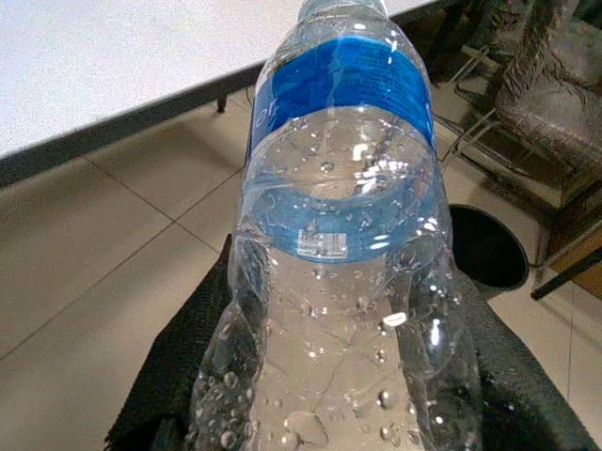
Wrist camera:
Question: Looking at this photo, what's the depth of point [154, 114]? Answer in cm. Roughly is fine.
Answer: ~20 centimeters.

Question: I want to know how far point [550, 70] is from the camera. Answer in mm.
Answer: ~1263 millimeters.

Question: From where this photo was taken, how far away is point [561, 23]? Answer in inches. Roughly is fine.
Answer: ~35 inches.

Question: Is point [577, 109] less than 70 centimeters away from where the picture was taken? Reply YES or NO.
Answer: NO.

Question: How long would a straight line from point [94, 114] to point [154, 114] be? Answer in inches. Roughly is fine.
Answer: ~1 inch.

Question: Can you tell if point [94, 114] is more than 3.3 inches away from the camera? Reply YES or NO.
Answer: YES.

